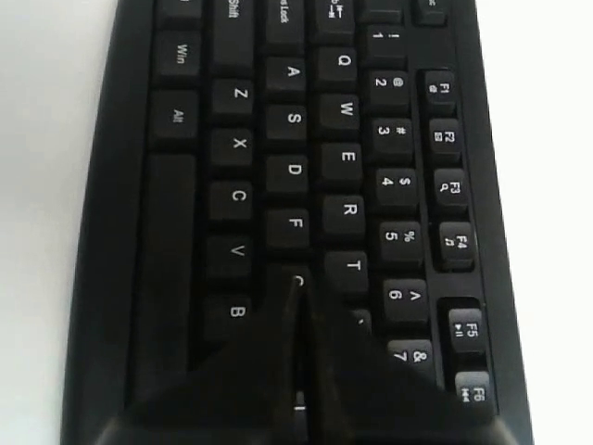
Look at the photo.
Q1. how far is the keyboard at [303, 138] away from the gripper tips
Round it. Write numbers in words.
A1. Seven centimetres.

